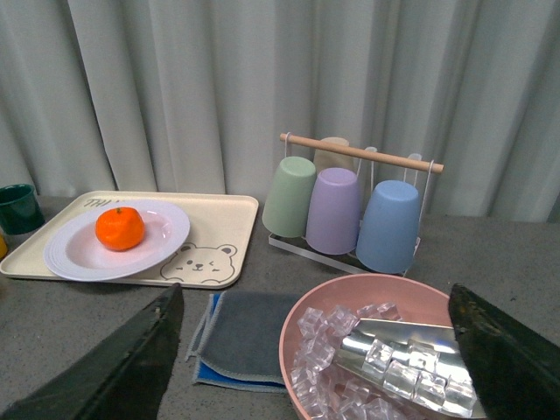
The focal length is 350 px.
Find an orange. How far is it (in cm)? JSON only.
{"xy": [119, 227], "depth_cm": 55.5}
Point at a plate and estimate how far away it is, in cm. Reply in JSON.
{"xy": [74, 255], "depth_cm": 54.8}
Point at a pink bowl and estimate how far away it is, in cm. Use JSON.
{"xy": [421, 304], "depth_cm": 37.6}
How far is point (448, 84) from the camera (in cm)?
59.4
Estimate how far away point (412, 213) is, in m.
0.423
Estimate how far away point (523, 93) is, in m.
0.573
